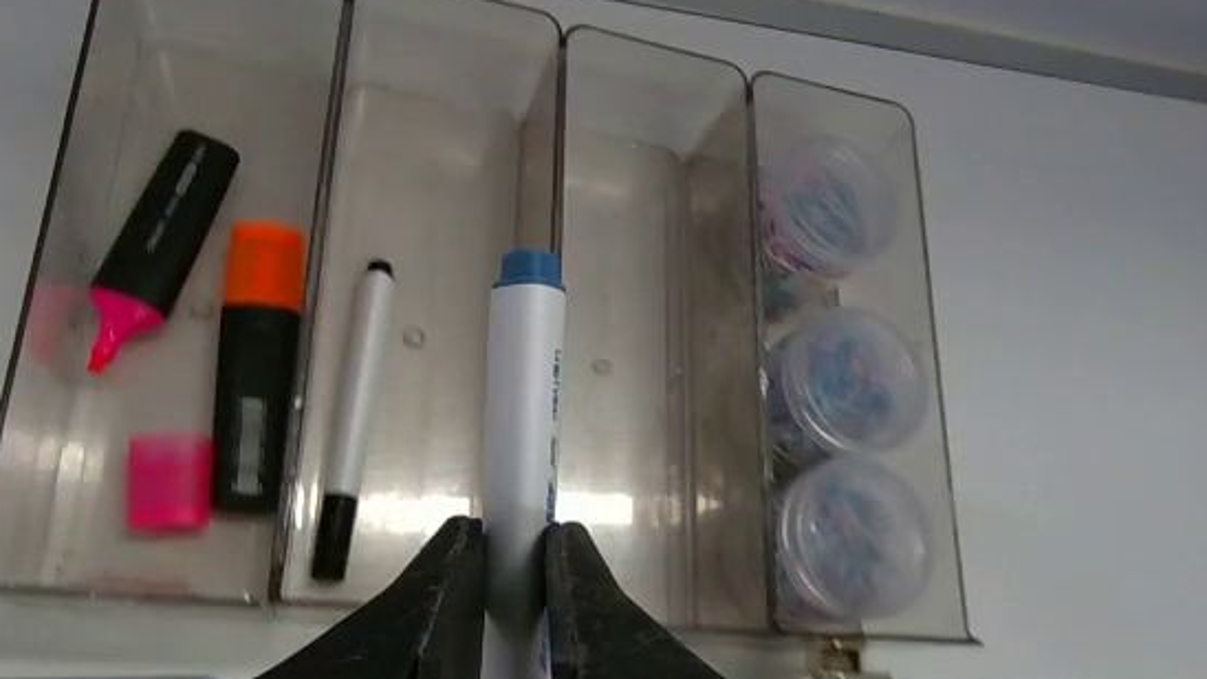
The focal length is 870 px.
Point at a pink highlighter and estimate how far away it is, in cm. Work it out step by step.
Location: (135, 287)
Edges: (116, 237), (187, 272)
Apparent size = sqrt((187 - 116)^2 + (272 - 237)^2) = 79 px
Real size ≈ 2.6 cm
Depth = focal length * real size / apparent size = 870 * 2.6 / 79 = 28.6 cm
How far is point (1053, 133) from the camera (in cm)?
47.6
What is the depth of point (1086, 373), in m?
0.435
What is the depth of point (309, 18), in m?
0.324
